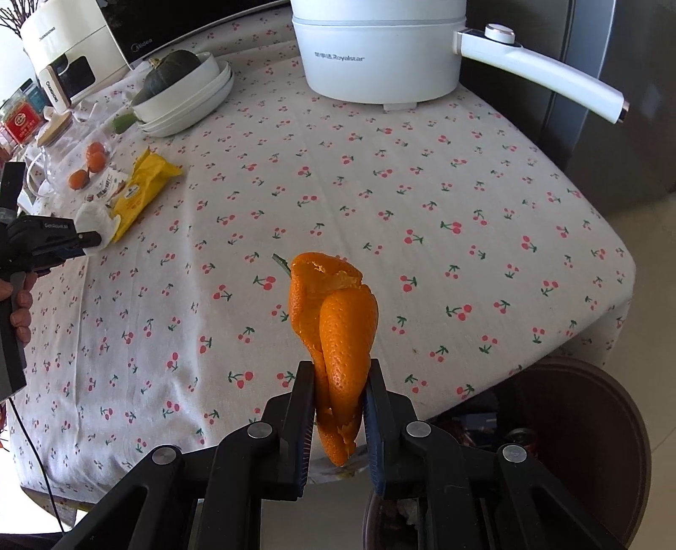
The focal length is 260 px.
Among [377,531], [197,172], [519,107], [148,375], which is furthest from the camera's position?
[519,107]

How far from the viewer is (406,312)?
0.655ft

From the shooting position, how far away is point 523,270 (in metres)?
0.202

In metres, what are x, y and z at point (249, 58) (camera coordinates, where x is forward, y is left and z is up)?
(0.421, 0.161, 0.408)

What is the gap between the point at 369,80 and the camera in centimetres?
29.3

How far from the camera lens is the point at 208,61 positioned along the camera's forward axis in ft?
1.085

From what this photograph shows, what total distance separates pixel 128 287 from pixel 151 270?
0.035 m

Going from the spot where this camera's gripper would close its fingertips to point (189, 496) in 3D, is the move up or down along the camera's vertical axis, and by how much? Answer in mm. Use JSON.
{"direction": "down", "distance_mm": 21}

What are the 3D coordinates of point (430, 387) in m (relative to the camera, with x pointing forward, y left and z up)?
(0.173, -0.057, -0.064)

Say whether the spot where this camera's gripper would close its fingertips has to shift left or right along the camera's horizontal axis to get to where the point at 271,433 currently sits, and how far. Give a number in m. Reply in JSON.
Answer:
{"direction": "left", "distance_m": 0.019}

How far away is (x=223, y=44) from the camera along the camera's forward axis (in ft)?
1.262

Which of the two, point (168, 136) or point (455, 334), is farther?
point (168, 136)

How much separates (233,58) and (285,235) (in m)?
0.425

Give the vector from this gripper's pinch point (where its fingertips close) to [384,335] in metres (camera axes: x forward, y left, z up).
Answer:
(0.064, -0.029, 0.003)

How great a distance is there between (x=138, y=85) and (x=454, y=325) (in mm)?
647

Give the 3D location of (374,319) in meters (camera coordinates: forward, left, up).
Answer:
(0.105, -0.013, -0.012)

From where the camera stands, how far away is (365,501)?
15.40 inches

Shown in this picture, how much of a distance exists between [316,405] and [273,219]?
19.0cm

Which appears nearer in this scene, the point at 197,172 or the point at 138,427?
the point at 138,427

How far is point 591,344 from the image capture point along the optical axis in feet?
0.739

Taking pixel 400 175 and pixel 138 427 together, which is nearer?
pixel 138 427

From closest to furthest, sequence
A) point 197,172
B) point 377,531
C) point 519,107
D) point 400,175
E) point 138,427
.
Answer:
point 377,531 → point 138,427 → point 400,175 → point 197,172 → point 519,107

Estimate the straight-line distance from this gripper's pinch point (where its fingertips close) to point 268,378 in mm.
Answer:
79

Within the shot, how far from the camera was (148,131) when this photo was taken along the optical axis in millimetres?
368

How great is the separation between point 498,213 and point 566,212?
0.080 meters

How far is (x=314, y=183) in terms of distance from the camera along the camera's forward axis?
0.902 ft

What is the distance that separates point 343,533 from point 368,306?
1.566 feet
